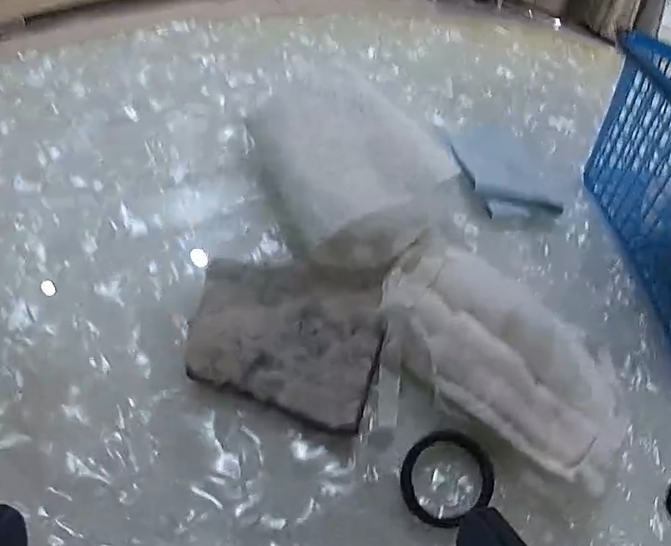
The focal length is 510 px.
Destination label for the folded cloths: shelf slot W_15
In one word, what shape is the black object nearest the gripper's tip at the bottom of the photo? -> Ring
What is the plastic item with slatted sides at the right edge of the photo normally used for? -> Holding or carrying things
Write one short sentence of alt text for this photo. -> Several folded cloths and a black ring lie on a shiny, pale patterned surface beside a blue plastic basket.
Give the depth of the folded light-blue cloth at (505, 166) relative to the camera. -> Approximately 36.5 cm
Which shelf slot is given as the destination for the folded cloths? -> Shelf slot W_15
